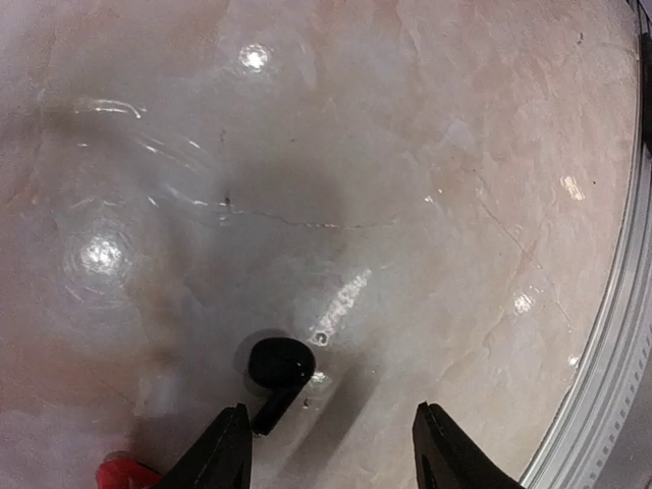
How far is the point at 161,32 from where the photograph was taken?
8.9 cm

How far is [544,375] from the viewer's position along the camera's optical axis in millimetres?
151

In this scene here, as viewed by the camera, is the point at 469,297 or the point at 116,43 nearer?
the point at 116,43

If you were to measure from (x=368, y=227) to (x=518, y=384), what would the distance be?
107 millimetres

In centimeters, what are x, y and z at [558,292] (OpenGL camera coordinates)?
(11.6, -2.4, -15.4)

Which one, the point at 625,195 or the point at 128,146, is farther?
the point at 625,195

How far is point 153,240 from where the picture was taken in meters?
0.09

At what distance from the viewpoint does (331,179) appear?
0.11 meters

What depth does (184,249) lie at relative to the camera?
93 mm

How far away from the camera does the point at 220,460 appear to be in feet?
0.23

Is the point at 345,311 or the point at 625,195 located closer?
the point at 345,311

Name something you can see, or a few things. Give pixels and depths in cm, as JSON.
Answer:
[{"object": "black earbud", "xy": [280, 367], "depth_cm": 10.1}, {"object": "red earbud", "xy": [128, 473], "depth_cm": 7.6}]

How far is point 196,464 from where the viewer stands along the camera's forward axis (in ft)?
0.21

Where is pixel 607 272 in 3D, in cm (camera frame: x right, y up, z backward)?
(17.6, -1.7, -17.9)

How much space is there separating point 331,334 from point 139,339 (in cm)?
5.7

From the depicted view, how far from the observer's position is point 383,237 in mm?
116

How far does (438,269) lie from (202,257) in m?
0.08

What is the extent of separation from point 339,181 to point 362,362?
58mm
